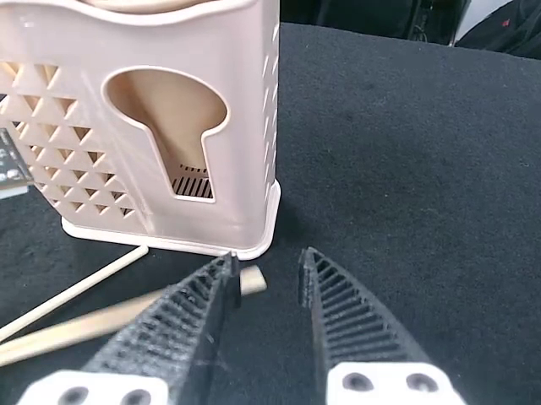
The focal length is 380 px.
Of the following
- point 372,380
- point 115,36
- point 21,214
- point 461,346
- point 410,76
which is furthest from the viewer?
point 410,76

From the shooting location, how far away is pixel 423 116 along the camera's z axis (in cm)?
29.7

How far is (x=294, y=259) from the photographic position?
229 millimetres

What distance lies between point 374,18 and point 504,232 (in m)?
0.59

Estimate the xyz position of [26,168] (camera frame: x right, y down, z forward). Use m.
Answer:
(-0.115, -0.014, 0.186)

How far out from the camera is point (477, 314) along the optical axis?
0.21 meters

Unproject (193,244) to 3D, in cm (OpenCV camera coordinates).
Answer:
(-4.3, 2.8, 22.8)

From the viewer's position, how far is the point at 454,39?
973mm

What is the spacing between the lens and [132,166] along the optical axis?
177 millimetres

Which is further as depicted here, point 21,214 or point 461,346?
point 21,214

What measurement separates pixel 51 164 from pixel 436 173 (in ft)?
0.77

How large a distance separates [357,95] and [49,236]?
0.25m

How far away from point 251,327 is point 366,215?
10.1 centimetres

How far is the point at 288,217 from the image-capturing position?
0.25 meters

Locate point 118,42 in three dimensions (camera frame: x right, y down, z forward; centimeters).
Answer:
(-4.9, -5.1, 12.7)

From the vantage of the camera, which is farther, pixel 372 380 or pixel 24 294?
pixel 24 294

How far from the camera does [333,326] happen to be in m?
0.10

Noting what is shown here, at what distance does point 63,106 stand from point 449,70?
302mm

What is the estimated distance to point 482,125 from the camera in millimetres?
290

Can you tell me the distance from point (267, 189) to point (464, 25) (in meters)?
0.98

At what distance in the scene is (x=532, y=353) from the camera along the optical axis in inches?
7.74

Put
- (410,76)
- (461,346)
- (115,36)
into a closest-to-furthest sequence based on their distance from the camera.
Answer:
(115,36)
(461,346)
(410,76)

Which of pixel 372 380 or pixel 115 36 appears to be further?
pixel 115 36
